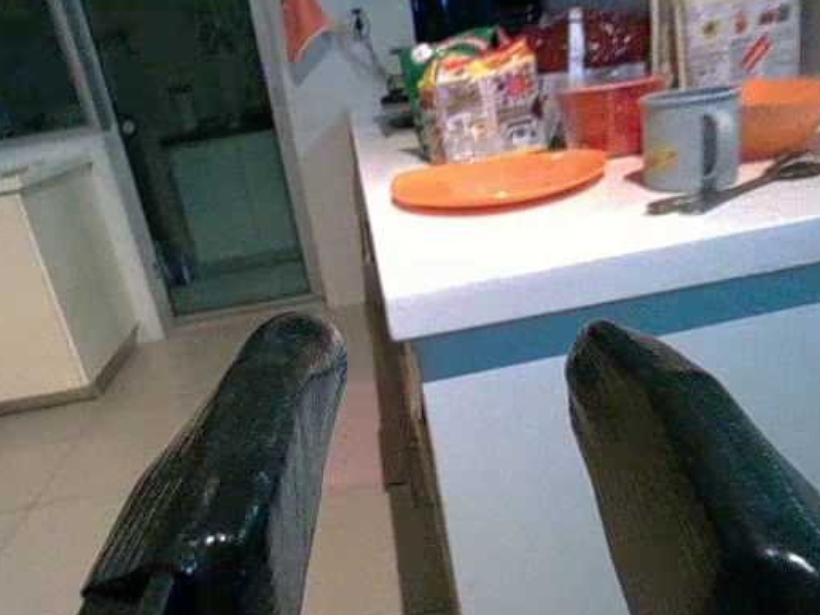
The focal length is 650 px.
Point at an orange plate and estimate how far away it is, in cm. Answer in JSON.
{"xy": [513, 179], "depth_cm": 68.6}
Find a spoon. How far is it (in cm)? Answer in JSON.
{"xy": [800, 164], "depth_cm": 55.4}
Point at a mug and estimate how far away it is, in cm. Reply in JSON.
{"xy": [690, 125], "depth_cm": 52.5}
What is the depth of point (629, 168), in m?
0.675
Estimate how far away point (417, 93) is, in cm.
87.8
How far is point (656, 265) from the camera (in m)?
0.440
